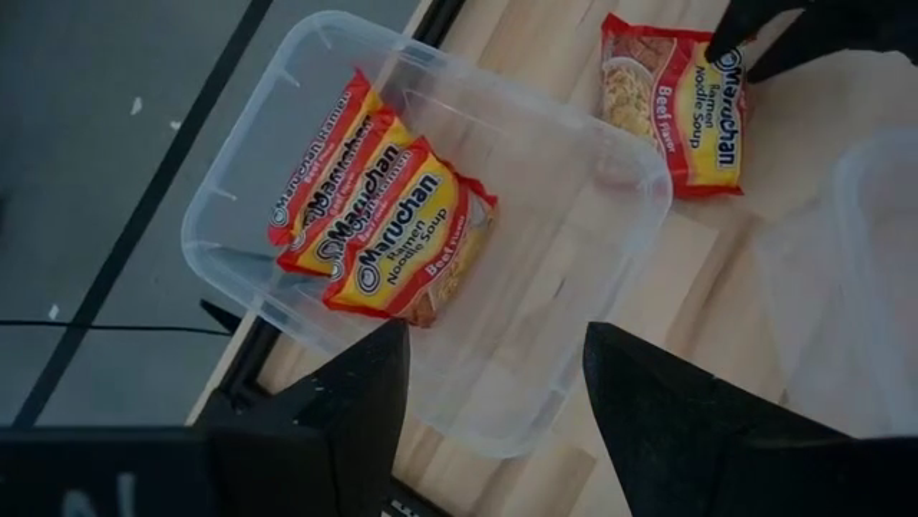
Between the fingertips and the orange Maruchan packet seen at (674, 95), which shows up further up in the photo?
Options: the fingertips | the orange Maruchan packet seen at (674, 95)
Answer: the orange Maruchan packet seen at (674, 95)
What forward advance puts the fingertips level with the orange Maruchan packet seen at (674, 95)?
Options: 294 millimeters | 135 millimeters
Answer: 294 millimeters
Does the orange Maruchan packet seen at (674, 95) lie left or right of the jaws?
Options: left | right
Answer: right
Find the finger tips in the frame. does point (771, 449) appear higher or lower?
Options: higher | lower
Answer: lower
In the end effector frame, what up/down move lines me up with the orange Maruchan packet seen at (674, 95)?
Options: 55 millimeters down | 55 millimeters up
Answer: 55 millimeters up
